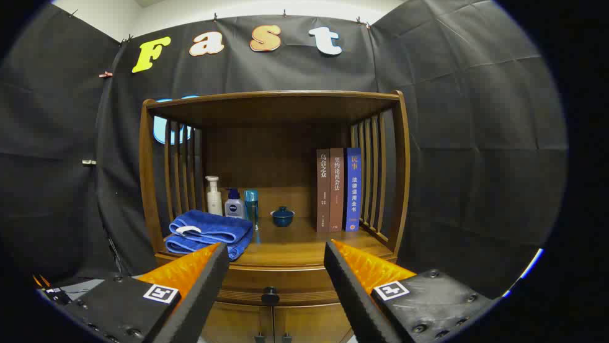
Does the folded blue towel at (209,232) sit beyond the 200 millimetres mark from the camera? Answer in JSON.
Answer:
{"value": true}
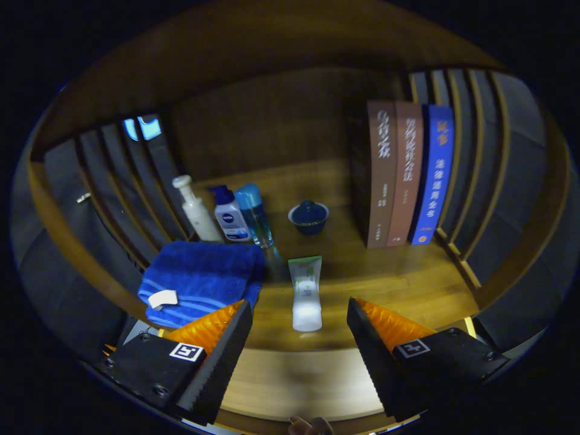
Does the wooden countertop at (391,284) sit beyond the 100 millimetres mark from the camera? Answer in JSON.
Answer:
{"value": true}
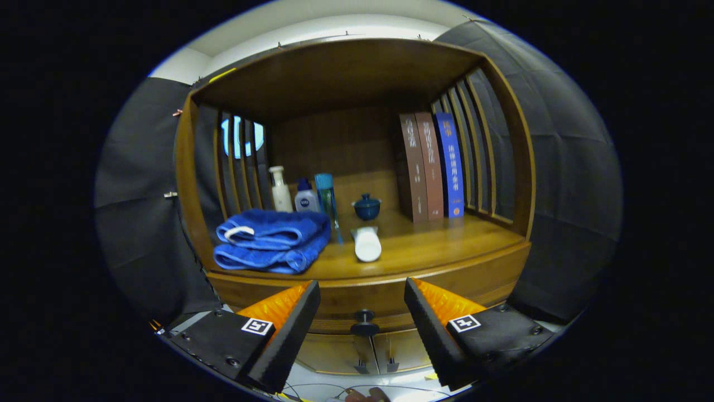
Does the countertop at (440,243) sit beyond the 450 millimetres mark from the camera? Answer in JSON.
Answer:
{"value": false}
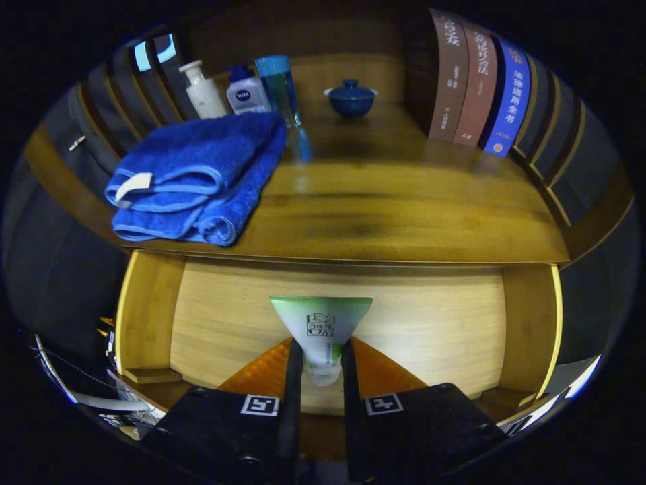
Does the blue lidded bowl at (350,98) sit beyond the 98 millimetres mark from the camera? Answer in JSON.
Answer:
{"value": true}
